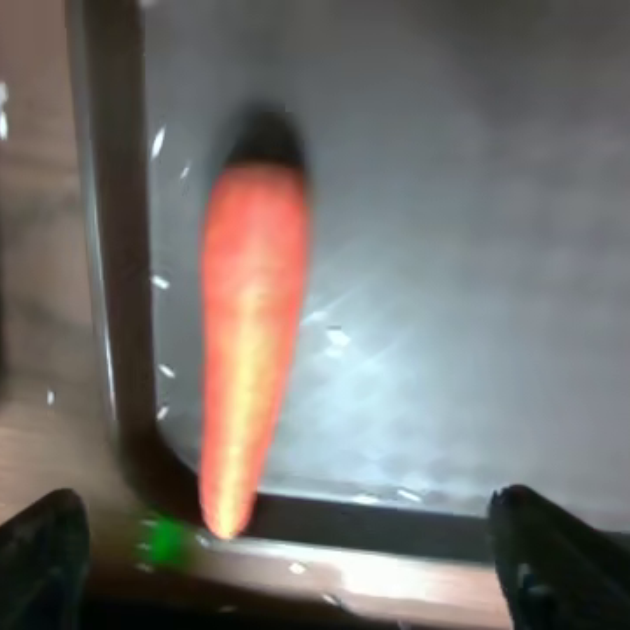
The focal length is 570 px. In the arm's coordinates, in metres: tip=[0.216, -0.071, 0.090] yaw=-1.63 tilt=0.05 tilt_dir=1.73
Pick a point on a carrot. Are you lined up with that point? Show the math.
Carrot: at (256, 235)
Going straight down, the gripper lands at: (301, 303)
Gap right in the picture ≈ -0.012 m
Gap up in the picture ≈ 0.023 m
Picture right, in the arm's axes = (cos(yaw), sin(yaw)) = (cos(-1.63), sin(-1.63)) = (-0.059, -0.998)
Picture up, in the arm's axes = (-sin(yaw), cos(yaw)) = (0.998, -0.059)
Move = gap right · picture right + gap up · picture up = -0.012 · (-0.059, -0.998) + 0.023 · (0.998, -0.059) = (0.024, 0.011) m
Target = tip + move = (0.216, -0.071) + (0.024, 0.011) = (0.240, -0.060) m
Distance to move = √(0.024² + 0.011²) = 0.026 m
Lined up (within 0.02 m)? 0.026 ≥ 0.02, so no
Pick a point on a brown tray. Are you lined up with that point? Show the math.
Brown tray: at (574, 324)
Going straight down, the gripper lands at: (301, 303)
Gap right in the picture ≈ 0.087 m
Gap up in the picture ≈ -0.010 m
Picture right, in the arm's axes = (cos(yaw), sin(yaw)) = (cos(-1.63), sin(-1.63)) = (-0.059, -0.998)
Picture up, in the arm's axes = (-sin(yaw), cos(yaw)) = (0.998, -0.059)
Move = gap right · picture right + gap up · picture up = 0.087 · (-0.059, -0.998) + (-0.010) · (0.998, -0.059) = (-0.015, -0.086) m
Target = tip + move = (0.216, -0.071) + (-0.015, -0.086) = (0.201, -0.157) m
Distance to move = √((-0.015)² + (-0.086)²) = 0.087 m
Lined up (within 0.02 m)? 0.087 ≥ 0.02, so no
